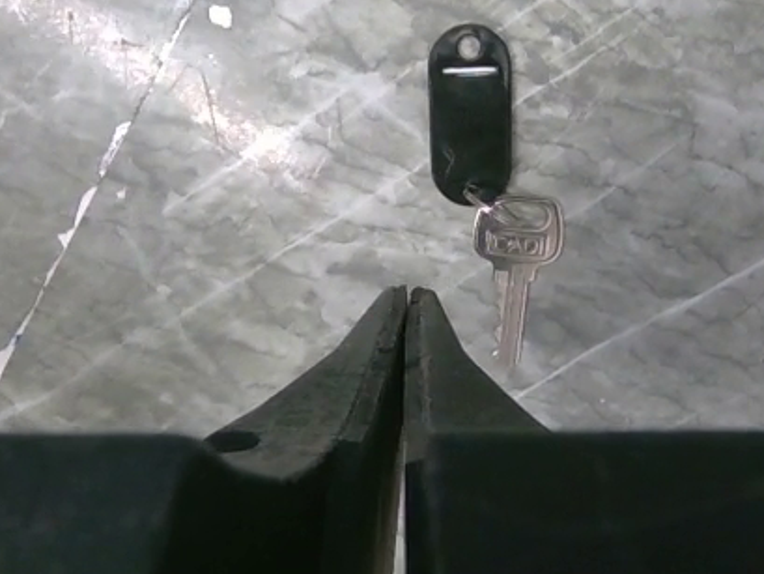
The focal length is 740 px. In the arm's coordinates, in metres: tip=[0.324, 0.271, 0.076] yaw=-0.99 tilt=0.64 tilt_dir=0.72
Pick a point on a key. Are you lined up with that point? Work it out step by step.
Key: pixel (520, 227)
Where the gripper would land if it went straight down: (439, 225)
Offset right in the picture: about 0.022 m
Offset up in the picture: about 0.000 m
Picture right, in the arm's axes = (cos(yaw), sin(yaw)) = (cos(-0.99), sin(-0.99)) = (0.549, -0.836)
Picture up, in the arm's axes = (-sin(yaw), cos(yaw)) = (0.836, 0.549)
Move = offset right * picture right + offset up * picture up = 0.022 * (0.549, -0.836) + 0.000 * (0.836, 0.549) = (0.012, -0.018) m
New position = tip + move = (0.324, 0.271) + (0.012, -0.018) = (0.336, 0.253) m
Length of the move = sqrt(0.012^2 + (-0.018)^2) = 0.022 m
Lined up (within 0.02 m)? 0.022 >= 0.02, so no
